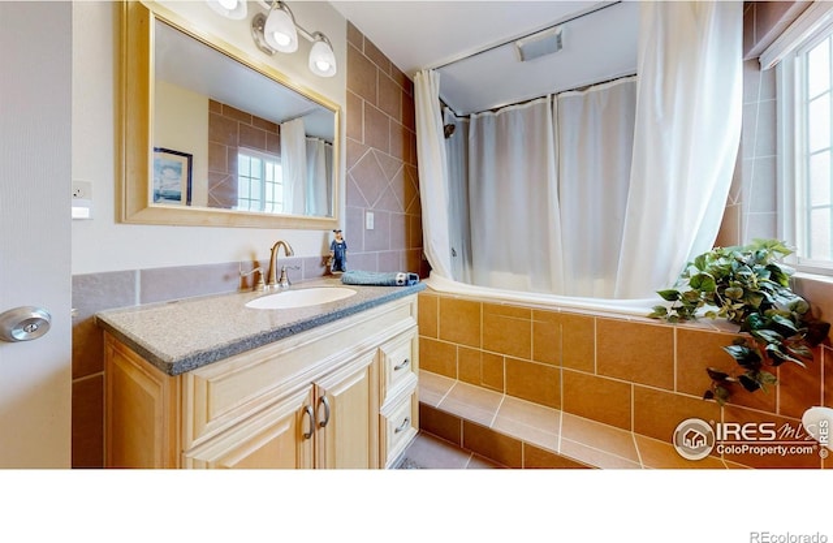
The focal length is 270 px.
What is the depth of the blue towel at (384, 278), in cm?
112.1
